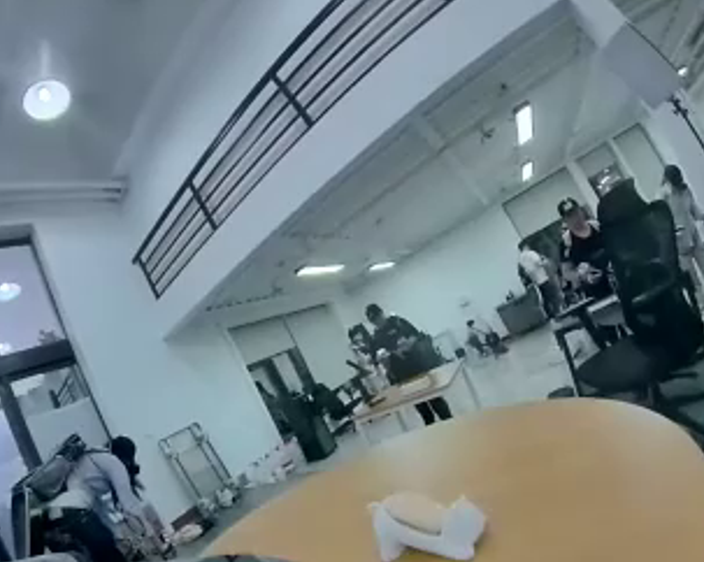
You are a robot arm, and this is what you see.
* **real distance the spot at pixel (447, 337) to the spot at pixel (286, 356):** 2.61 metres.
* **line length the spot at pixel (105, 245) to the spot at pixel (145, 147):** 1.36 metres.
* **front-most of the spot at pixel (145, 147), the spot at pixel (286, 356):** The spot at pixel (145, 147).
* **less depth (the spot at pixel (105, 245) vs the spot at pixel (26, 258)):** The spot at pixel (26, 258).
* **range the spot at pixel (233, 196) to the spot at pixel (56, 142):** 2.26 metres.
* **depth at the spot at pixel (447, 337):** 5.82 metres.
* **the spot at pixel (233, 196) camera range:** 3.45 metres.
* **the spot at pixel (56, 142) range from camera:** 3.15 metres.
